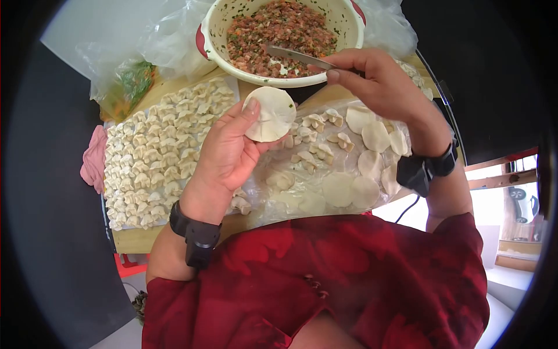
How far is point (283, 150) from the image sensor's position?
348mm

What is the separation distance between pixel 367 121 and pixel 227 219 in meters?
0.36

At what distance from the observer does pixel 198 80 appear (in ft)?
1.26

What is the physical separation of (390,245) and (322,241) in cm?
8.9

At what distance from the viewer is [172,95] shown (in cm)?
34.2

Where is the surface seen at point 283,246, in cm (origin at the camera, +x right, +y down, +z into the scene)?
(0.7, 9.2, 21.6)

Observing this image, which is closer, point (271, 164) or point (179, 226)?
point (179, 226)

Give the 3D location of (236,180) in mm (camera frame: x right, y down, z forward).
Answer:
(-51, 7, 217)

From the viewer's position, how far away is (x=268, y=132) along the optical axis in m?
0.23

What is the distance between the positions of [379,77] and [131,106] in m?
0.59

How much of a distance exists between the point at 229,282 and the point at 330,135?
30.5 centimetres

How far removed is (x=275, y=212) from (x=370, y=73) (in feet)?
0.80

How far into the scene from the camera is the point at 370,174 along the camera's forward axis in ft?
1.08

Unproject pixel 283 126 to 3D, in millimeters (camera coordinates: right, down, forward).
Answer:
(7, -62, 228)

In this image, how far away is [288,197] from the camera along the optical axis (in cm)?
33.7

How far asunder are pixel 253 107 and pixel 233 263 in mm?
198

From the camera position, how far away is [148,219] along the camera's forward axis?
310mm

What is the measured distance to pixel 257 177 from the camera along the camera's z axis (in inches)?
13.49

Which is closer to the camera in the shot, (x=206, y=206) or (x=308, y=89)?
(x=206, y=206)

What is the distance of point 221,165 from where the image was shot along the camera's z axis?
19.4 cm
